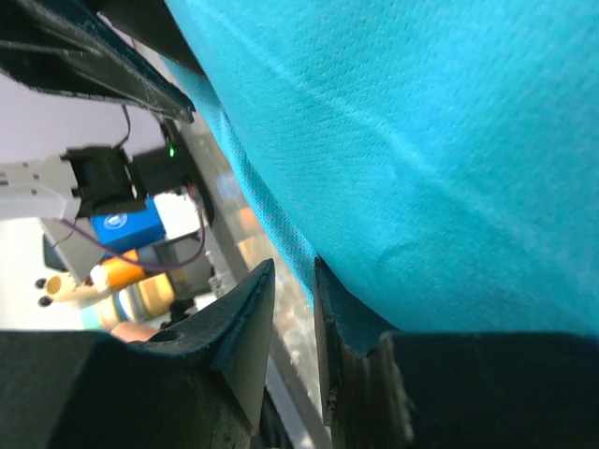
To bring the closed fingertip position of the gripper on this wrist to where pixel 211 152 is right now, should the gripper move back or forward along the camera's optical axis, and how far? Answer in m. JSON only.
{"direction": "forward", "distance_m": 0.169}

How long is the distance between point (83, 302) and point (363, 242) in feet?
10.540

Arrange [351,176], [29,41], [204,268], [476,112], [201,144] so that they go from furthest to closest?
[204,268], [201,144], [29,41], [351,176], [476,112]

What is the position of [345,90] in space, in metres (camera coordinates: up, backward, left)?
(0.033, -0.091, -0.010)

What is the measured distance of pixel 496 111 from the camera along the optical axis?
6.4 cm

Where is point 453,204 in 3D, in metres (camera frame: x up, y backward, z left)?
(0.004, -0.081, -0.032)

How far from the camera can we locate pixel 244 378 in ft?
0.306

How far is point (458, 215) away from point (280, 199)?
3.28 inches

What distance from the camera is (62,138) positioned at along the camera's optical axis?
2.313ft

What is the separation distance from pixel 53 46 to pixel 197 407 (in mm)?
147

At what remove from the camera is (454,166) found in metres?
0.076

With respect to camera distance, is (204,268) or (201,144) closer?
(201,144)

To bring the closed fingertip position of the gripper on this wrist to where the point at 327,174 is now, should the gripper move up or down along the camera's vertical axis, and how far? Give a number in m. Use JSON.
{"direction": "up", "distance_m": 0.033}

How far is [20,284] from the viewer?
2703 mm

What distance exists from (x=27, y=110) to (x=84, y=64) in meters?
0.656

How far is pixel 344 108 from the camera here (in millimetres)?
95

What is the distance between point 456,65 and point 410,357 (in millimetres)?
57

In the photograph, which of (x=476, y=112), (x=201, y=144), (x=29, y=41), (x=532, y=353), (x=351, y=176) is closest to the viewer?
(x=532, y=353)

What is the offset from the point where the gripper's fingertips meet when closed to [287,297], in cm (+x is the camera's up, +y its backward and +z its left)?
(-3.3, -10.4, 0.8)

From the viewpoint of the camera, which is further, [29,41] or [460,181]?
[29,41]

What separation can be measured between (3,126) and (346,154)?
782 millimetres

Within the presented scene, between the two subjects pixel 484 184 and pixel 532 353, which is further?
pixel 484 184

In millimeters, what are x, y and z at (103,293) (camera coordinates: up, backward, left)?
(-543, -2802, 1564)

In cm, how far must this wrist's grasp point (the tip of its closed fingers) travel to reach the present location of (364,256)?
4.1

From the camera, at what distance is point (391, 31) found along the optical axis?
0.242ft

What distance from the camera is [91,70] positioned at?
0.490ft

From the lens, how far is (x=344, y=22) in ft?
0.262
